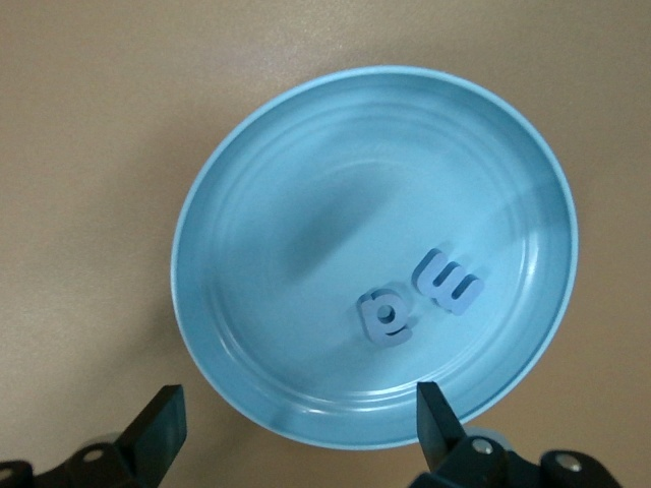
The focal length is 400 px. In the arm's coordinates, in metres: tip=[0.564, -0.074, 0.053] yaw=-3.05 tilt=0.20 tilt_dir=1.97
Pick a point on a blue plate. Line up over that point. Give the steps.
Blue plate: at (219, 314)
Spot straight below the gripper: (300, 325)
Error right in the picture ≈ -0.041 m
Error up in the picture ≈ 0.013 m
Picture right, in the arm's axes = (cos(yaw), sin(yaw)) = (cos(-3.05), sin(-3.05)) = (-0.996, -0.091)
Picture up, in the arm's axes = (-sin(yaw), cos(yaw)) = (0.091, -0.996)
Move = error right × picture right + error up × picture up = -0.041 × (-0.996, -0.091) + 0.013 × (0.091, -0.996) = (0.042, -0.009) m
New position = tip + move = (0.564, -0.074) + (0.042, -0.009) = (0.606, -0.083) m
Length of the move = √(0.042² + (-0.009)²) = 0.043 m
Lined up to begin with (within 0.02 m)? 0.043 ≥ 0.02, so no
